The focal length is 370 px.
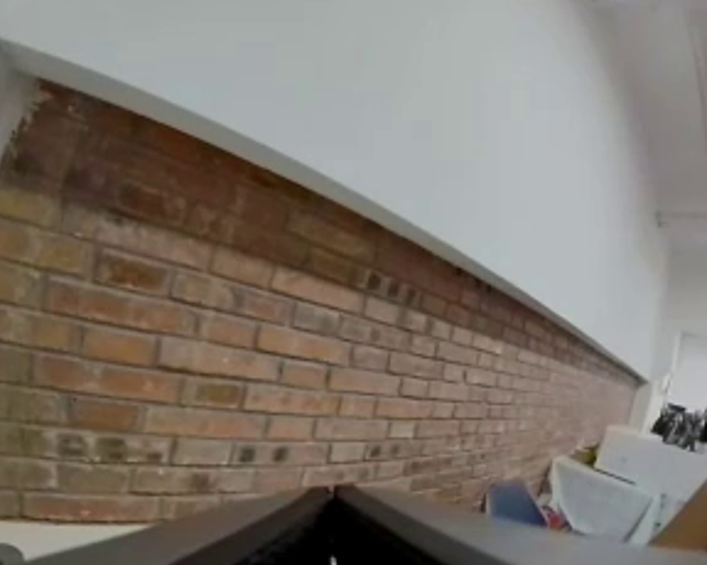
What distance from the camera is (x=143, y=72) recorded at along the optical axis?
377 millimetres

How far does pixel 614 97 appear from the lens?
168.4 centimetres

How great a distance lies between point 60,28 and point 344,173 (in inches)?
17.09

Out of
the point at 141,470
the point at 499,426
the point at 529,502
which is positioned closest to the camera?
the point at 141,470

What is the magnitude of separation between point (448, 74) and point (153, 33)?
0.585m

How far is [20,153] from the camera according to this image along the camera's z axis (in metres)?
0.397

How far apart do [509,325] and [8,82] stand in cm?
143.6

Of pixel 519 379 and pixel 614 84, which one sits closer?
pixel 519 379

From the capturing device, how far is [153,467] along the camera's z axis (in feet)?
1.763

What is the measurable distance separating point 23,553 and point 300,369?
581 millimetres

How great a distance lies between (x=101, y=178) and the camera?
0.477 m

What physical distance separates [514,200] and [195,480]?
98.5 centimetres

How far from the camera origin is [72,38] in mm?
318

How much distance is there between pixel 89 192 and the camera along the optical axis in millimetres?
467

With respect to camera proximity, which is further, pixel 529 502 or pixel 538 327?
pixel 538 327

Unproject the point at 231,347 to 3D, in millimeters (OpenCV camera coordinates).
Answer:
(-217, 115, 631)

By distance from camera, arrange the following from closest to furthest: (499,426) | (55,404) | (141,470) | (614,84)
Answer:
(55,404) → (141,470) → (499,426) → (614,84)

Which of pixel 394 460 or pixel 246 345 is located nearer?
pixel 246 345

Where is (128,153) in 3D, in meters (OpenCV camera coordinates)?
(-0.339, -0.206, 0.500)

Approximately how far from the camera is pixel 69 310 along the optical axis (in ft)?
1.494

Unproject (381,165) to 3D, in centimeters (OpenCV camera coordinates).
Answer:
(5.0, -20.1, 63.3)

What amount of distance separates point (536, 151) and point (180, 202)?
97.1cm

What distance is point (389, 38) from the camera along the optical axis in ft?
2.048
